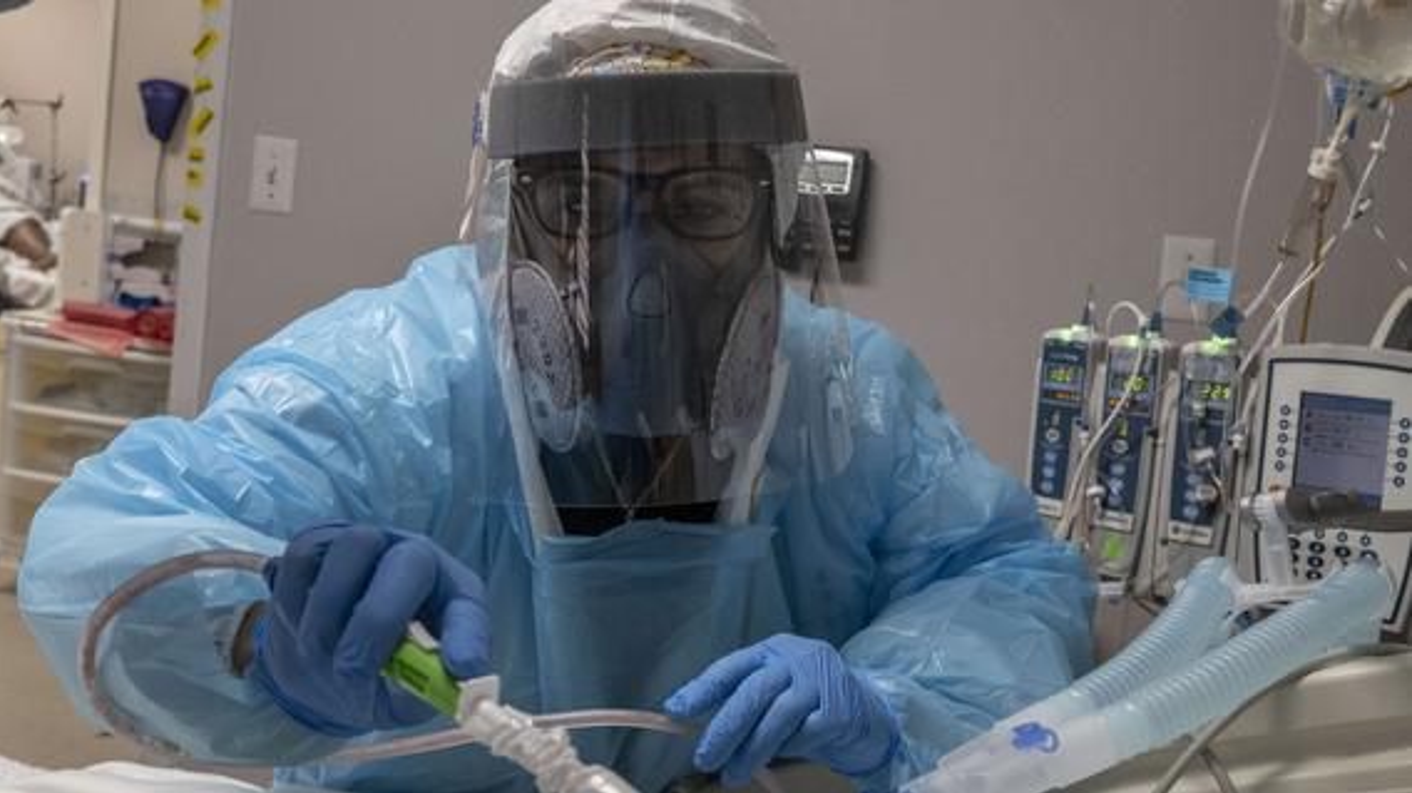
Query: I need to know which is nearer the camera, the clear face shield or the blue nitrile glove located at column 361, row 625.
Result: The blue nitrile glove sits closer.
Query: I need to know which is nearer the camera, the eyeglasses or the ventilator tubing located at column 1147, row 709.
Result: The ventilator tubing sits closer.
